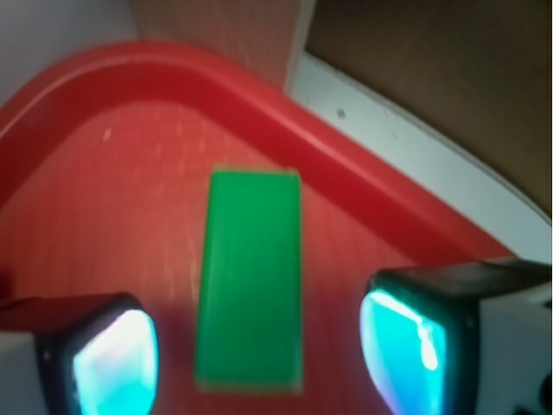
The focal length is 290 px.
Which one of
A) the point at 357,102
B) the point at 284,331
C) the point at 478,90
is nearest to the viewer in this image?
the point at 284,331

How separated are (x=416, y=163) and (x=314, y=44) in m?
0.071

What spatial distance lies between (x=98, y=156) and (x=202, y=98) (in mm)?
46

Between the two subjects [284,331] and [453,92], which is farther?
[453,92]

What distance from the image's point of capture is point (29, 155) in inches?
3.97

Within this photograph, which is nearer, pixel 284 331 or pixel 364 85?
pixel 284 331

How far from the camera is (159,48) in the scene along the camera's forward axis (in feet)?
0.344

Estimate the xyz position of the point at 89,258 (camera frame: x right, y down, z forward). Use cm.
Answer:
(-6.1, 1.6, 9.7)

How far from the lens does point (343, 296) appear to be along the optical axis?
9.9 centimetres

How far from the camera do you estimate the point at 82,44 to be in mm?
108

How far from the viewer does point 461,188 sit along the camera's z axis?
11.9cm

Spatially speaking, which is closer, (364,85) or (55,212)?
(55,212)

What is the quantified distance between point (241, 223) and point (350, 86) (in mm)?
87

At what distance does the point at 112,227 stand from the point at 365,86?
0.122 m

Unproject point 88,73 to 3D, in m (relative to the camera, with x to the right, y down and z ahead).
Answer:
(-0.066, -0.052, 0.102)

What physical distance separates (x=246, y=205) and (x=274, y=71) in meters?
0.046

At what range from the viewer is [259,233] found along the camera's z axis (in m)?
0.090

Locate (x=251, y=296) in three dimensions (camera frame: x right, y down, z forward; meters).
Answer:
(-0.003, 0.025, 0.084)

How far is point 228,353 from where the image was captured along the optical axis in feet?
0.254

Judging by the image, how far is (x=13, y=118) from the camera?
93 mm

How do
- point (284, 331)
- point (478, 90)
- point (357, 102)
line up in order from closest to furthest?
point (284, 331) → point (478, 90) → point (357, 102)

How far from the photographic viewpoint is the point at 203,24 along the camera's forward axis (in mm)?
96

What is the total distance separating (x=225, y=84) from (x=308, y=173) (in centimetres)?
4.4
